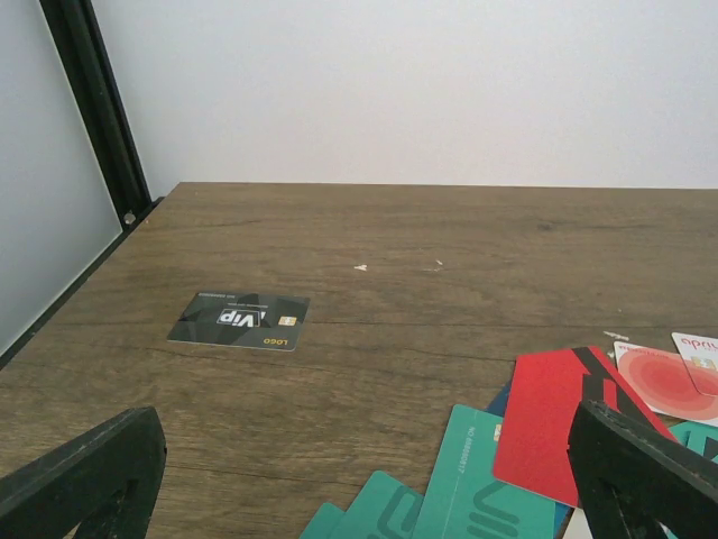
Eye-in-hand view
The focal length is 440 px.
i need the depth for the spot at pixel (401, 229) 402 millimeters
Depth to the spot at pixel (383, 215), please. 426 millimeters
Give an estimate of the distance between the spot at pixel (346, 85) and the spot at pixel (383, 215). 131 millimeters
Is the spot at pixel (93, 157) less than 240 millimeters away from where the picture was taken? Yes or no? no
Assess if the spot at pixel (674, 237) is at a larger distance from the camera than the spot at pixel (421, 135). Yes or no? no
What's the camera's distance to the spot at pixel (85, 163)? 432 millimeters
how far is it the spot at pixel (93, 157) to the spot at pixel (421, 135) 336 millimeters
